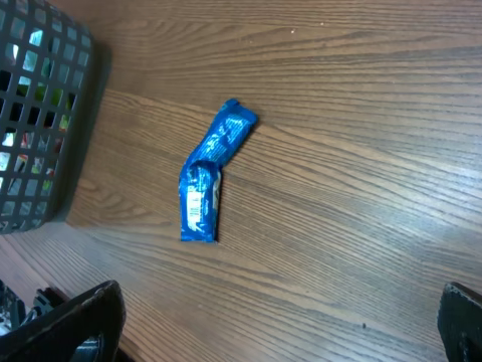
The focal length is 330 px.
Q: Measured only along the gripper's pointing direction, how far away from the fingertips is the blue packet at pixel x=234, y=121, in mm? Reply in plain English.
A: Counting only the direction the gripper points, the blue packet at pixel x=234, y=121 is ahead of the jaw tips by 311mm.
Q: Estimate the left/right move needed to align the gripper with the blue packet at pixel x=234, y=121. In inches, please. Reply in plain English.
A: Measured sideways from the fingers, the position of the blue packet at pixel x=234, y=121 is 2in to the left.
